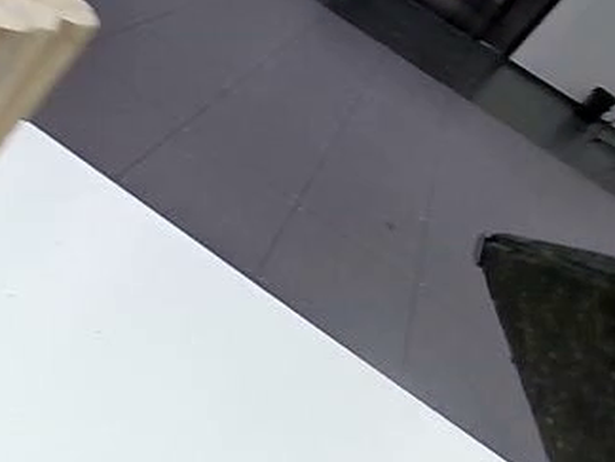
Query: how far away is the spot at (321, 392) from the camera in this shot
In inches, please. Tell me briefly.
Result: The spot at (321, 392) has a depth from the camera of 15.7 inches.
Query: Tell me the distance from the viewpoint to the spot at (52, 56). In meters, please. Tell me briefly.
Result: The spot at (52, 56) has a depth from the camera of 0.118 meters.
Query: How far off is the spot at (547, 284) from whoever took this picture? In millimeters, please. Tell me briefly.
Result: The spot at (547, 284) is at a depth of 86 millimeters.
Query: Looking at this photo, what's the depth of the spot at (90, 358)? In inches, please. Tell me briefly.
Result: Seen from the camera, the spot at (90, 358) lies at a depth of 12.3 inches.
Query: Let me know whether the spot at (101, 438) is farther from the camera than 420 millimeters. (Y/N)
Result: N.
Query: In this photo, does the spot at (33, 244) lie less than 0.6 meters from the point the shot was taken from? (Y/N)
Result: Y.
